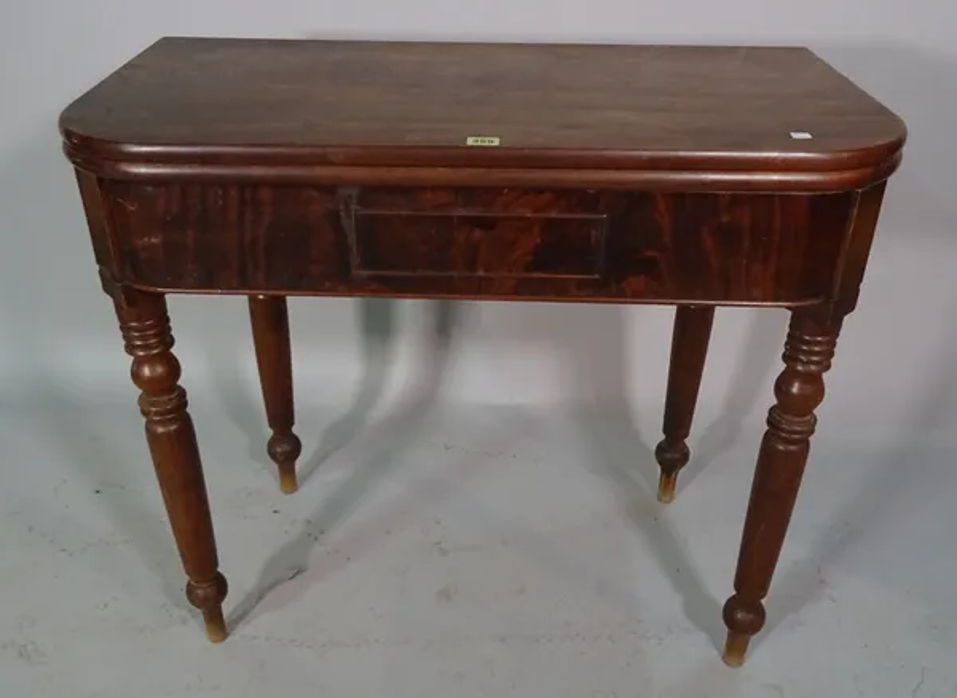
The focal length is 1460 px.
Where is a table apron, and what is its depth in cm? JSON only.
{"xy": [480, 244], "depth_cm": 160.5}
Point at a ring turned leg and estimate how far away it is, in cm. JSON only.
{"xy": [173, 448], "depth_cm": 178.8}
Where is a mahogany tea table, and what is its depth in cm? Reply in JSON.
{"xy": [480, 217], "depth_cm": 158.8}
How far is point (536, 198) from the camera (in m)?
1.574
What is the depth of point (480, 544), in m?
2.180
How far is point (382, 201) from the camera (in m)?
1.582
